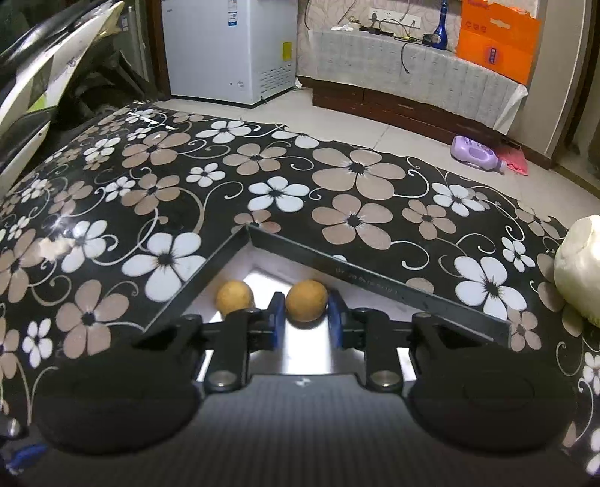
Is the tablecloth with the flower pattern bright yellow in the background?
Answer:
No, its background is black.
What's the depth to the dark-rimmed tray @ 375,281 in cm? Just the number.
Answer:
14.8
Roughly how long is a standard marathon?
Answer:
A standard marathon is about 42.2 kilometres long.
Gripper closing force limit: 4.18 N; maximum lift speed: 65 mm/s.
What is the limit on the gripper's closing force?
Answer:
4.18 N
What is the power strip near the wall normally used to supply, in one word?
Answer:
Electricity
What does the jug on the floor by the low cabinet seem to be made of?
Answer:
Plastic
